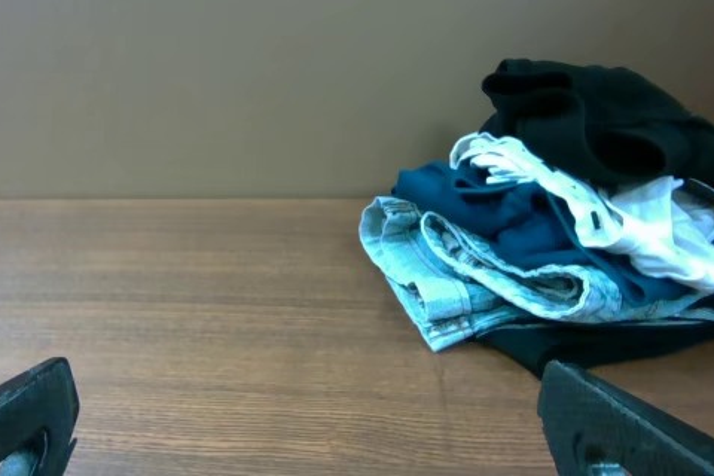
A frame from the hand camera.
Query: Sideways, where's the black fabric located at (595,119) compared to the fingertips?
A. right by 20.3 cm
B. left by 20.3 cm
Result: A. right by 20.3 cm
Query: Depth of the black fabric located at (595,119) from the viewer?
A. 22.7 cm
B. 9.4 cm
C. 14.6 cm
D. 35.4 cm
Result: D. 35.4 cm
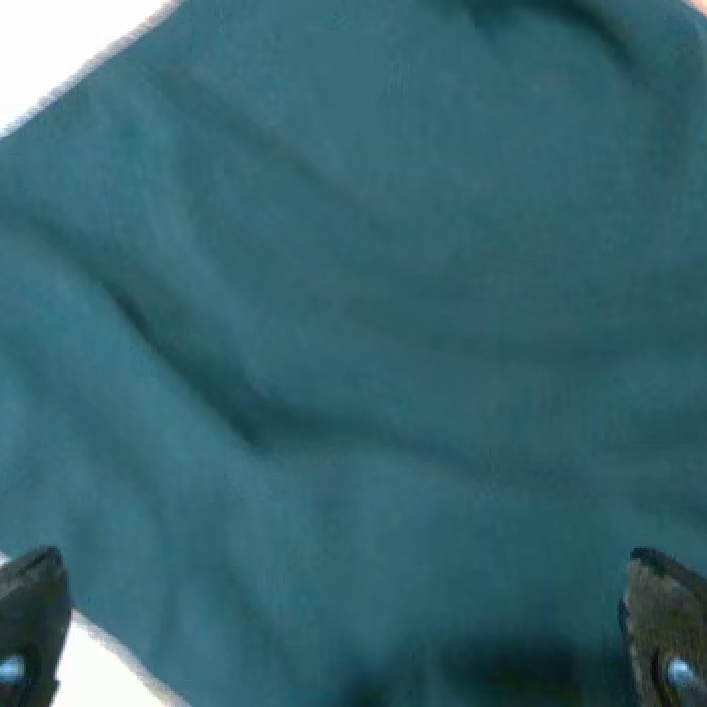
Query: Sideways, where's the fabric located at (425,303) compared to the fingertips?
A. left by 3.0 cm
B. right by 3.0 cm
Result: B. right by 3.0 cm
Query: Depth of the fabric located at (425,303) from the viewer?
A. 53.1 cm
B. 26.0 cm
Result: B. 26.0 cm
